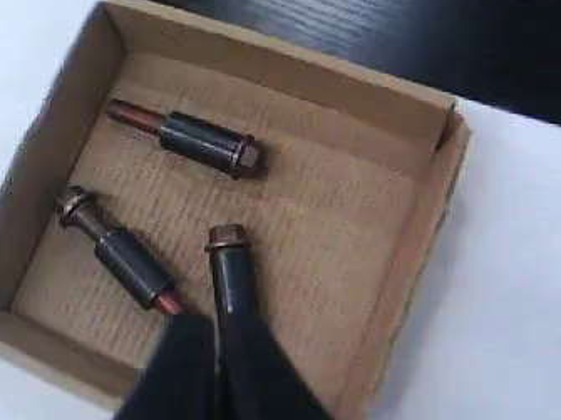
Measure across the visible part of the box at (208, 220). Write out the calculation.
Physical span ≈ 17.3 cm
Opposite edges: (17, 152), (411, 293)
Apparent span = √((411 - 17)² + (293 - 152)²) = 418 px
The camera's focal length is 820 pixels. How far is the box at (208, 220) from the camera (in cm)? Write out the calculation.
Depth = focal length · physical span / apparent span = 820 · 17.3 / 418 = 33.9 cm
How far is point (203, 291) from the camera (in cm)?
36.1
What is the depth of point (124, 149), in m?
0.39
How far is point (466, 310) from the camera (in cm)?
34.4
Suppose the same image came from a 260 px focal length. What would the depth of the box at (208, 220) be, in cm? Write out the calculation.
Depth = focal length · physical span / apparent span = 260 · 17.3 / 418 = 10.8 cm
